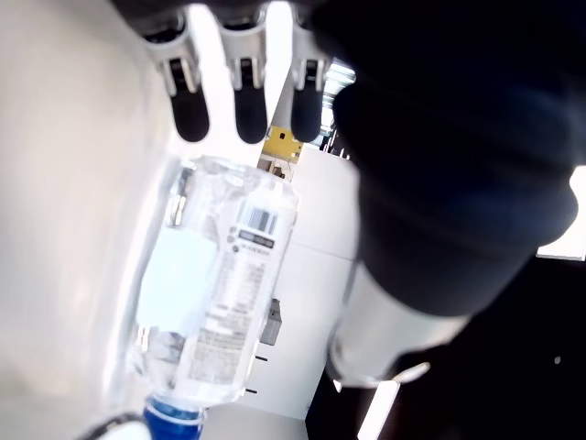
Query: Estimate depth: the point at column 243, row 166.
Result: 15cm or so.
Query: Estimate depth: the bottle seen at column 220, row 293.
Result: 15cm or so.
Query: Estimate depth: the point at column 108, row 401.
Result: 15cm or so.
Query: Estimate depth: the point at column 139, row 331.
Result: 15cm or so.
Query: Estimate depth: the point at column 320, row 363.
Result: 541cm or so.
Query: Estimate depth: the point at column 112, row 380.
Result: 15cm or so.
